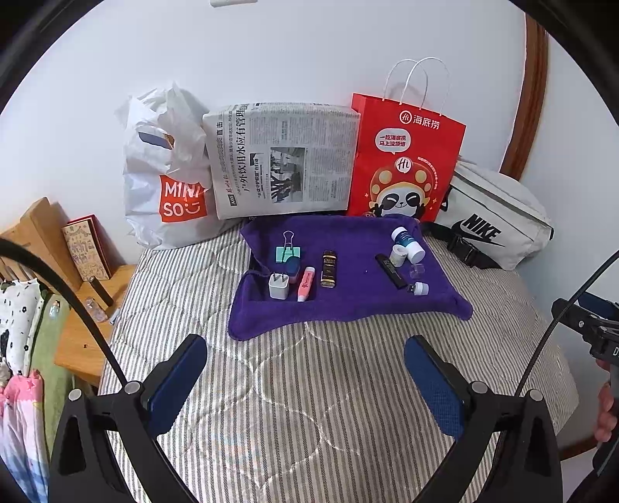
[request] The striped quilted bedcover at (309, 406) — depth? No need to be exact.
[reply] 10 inches
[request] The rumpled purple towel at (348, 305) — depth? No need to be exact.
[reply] 13 inches
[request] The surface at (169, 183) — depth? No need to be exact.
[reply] 13 inches
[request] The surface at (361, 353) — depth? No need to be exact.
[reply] 12 inches
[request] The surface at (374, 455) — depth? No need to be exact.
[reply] 8 inches
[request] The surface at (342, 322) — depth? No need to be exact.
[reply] 13 inches
